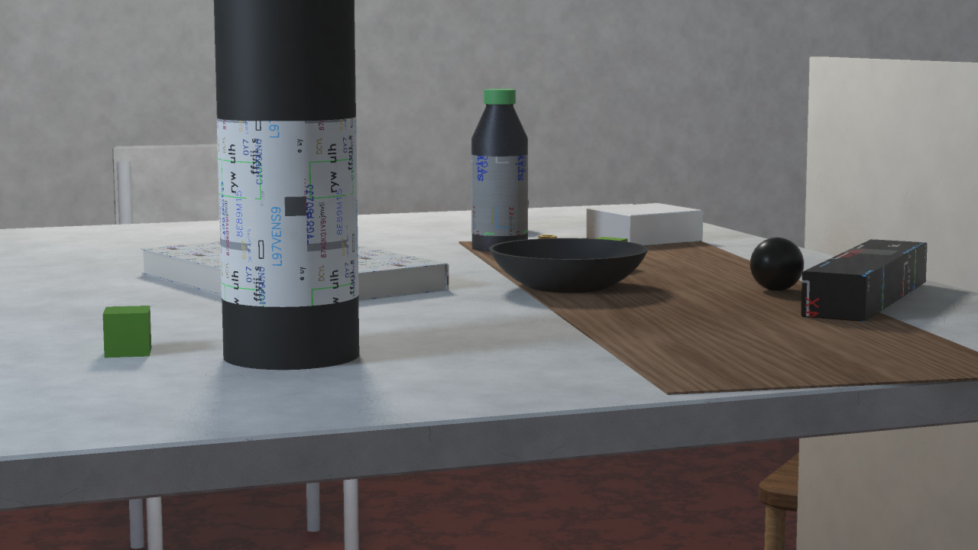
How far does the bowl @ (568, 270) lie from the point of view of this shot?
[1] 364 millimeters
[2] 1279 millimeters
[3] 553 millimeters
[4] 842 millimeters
2
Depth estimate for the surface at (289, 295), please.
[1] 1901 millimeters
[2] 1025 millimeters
2
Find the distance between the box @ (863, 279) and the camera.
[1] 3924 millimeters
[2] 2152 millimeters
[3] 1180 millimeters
3
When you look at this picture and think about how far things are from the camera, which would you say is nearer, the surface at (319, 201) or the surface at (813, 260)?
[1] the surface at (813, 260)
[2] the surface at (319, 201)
2
